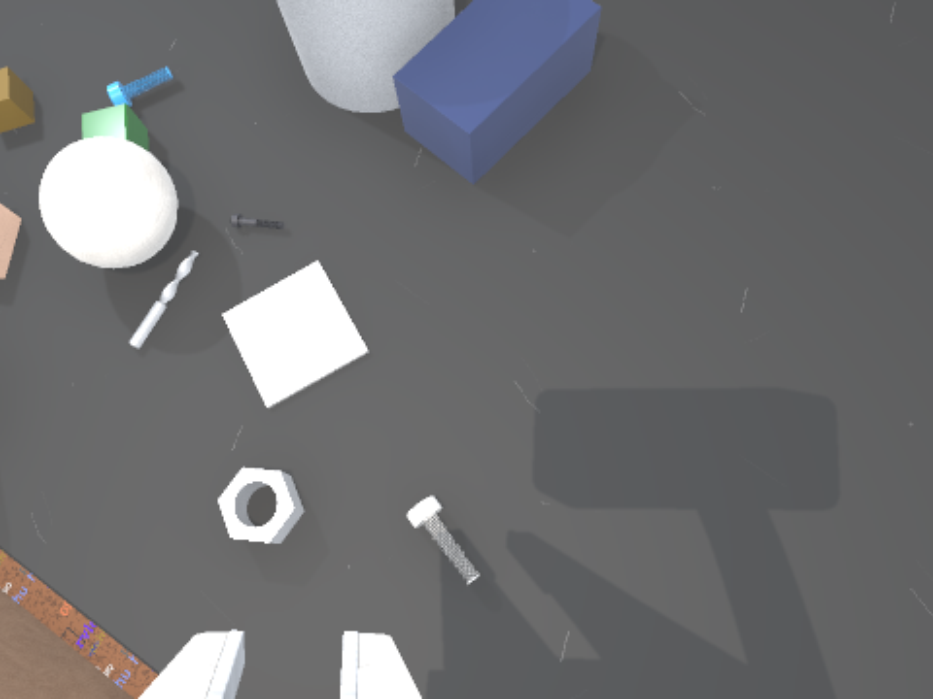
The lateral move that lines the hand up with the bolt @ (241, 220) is 5.6 centimeters left.
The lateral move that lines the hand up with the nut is 4.8 centimeters left.
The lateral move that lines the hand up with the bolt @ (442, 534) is 4.4 centimeters right.
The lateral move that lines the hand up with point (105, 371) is 12.8 centimeters left.
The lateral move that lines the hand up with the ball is 11.1 centimeters left.
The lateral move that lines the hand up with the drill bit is 9.8 centimeters left.
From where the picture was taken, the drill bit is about 37.0 centimeters away.
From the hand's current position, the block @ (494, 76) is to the right.
